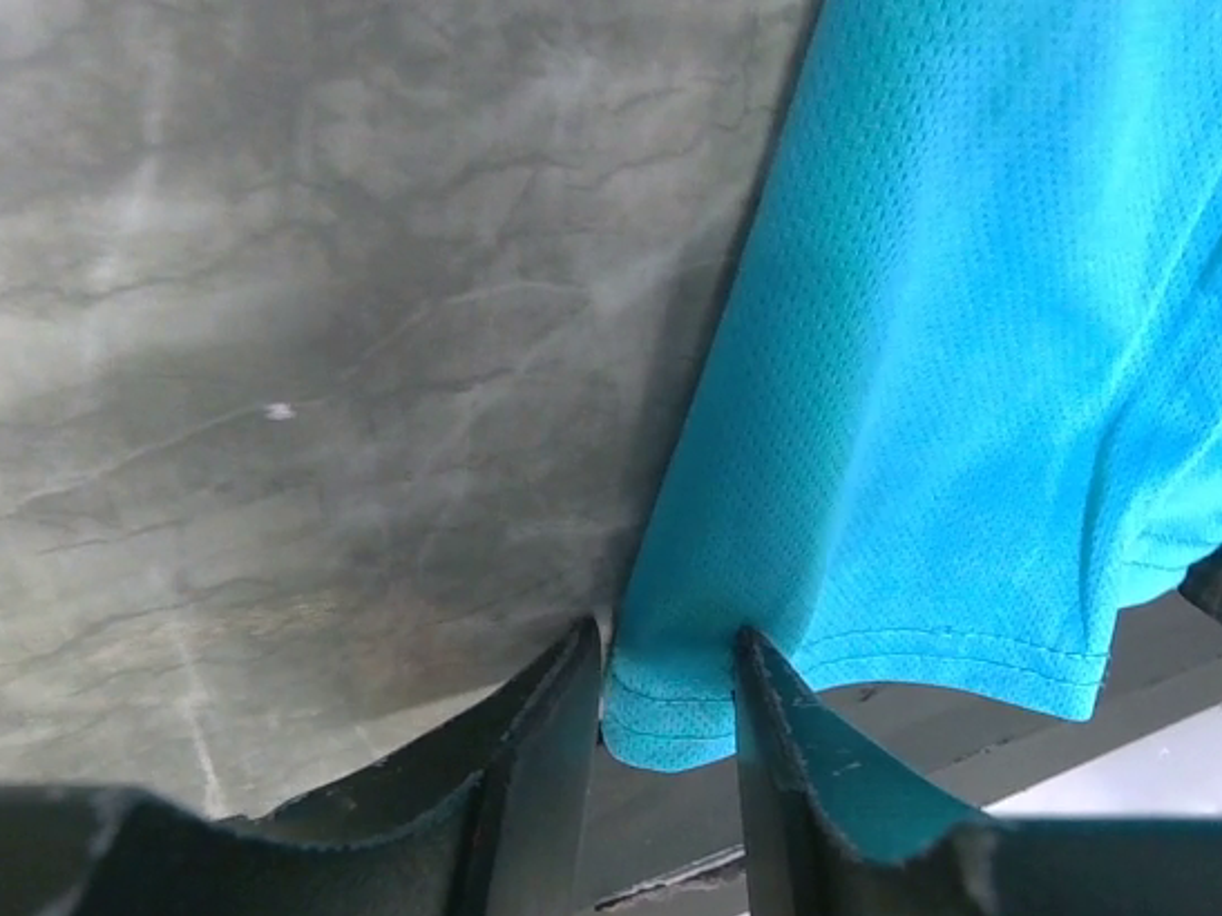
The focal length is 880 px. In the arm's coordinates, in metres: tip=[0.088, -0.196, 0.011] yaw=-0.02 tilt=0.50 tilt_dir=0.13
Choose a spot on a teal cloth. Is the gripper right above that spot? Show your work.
Teal cloth: pixel (1066, 334)
Where the gripper would land: (663, 645)
Offset right in the picture ≈ 0.071 m
Offset up in the picture ≈ 0.042 m
Picture right, in the arm's axes = (cos(yaw), sin(yaw)) = (cos(-0.02), sin(-0.02)) = (1.000, -0.020)
Picture up, in the arm's axes = (-sin(yaw), cos(yaw)) = (0.020, 1.000)
Move = offset right × picture right + offset up × picture up = 0.071 × (1.000, -0.020) + 0.042 × (0.020, 1.000) = (0.072, 0.041) m
New position = tip + move = (0.088, -0.196) + (0.072, 0.041) = (0.160, -0.155) m
Distance to move = √(0.072² + 0.041²) = 0.083 m
Lined up (within 0.02 m)? 0.083 ≥ 0.02, so no
